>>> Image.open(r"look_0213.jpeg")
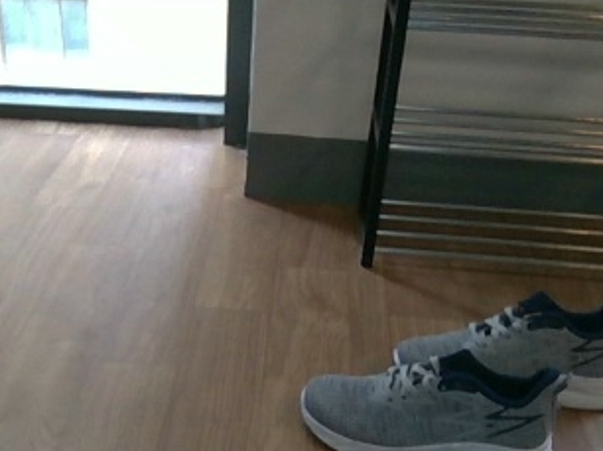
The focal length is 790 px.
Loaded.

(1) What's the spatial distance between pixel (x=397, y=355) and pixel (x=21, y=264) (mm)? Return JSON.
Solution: {"answer_mm": 561}
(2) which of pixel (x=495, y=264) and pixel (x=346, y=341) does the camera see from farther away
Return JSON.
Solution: {"answer": "pixel (x=495, y=264)"}
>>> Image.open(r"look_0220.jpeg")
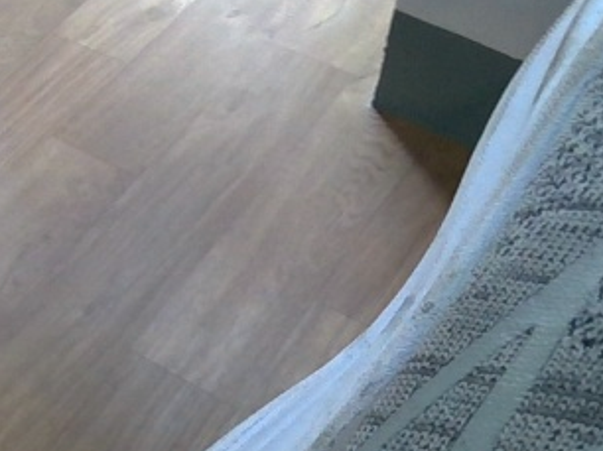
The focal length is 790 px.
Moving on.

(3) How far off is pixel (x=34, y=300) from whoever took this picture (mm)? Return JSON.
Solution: {"answer_mm": 649}
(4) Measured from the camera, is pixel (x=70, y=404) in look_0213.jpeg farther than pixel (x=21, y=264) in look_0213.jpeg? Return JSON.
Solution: {"answer": false}
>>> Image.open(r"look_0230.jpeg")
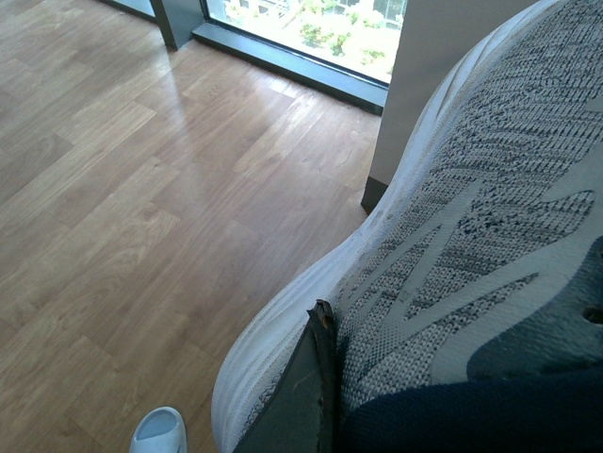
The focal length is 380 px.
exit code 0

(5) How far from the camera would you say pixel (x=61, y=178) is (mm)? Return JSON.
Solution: {"answer_mm": 753}
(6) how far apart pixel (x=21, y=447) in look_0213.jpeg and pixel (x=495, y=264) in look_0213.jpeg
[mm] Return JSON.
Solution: {"answer_mm": 717}
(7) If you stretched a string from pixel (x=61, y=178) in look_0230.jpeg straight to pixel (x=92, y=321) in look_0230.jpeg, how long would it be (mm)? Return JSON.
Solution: {"answer_mm": 343}
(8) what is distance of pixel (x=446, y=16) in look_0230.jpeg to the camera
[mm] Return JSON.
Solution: {"answer_mm": 109}
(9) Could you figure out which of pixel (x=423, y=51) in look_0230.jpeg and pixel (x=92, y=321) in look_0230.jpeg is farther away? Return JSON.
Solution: {"answer": "pixel (x=92, y=321) in look_0230.jpeg"}
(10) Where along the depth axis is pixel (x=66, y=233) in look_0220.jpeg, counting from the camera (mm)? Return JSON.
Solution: {"answer_mm": 702}
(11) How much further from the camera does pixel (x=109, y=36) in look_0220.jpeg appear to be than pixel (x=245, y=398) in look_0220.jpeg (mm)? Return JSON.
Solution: {"answer_mm": 294}
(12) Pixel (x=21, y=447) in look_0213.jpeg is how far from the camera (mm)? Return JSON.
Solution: {"answer_mm": 767}
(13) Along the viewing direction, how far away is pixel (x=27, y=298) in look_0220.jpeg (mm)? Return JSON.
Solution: {"answer_mm": 650}
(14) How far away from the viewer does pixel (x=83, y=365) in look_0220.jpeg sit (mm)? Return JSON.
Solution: {"answer_mm": 608}
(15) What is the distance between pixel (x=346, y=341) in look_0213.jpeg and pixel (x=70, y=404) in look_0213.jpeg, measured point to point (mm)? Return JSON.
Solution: {"answer_mm": 343}
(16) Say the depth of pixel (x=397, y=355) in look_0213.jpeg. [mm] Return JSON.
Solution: {"answer_mm": 893}
